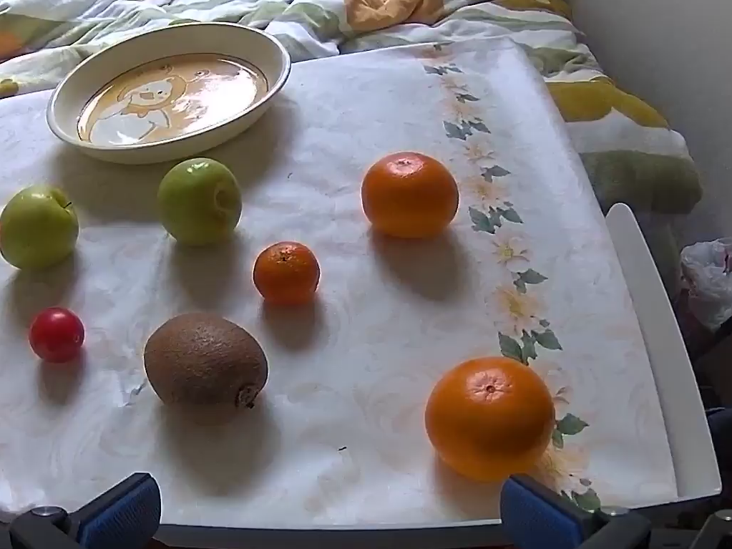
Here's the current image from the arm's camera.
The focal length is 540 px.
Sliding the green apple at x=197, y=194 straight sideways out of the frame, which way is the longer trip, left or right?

right

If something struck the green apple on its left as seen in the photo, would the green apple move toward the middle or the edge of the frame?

the middle

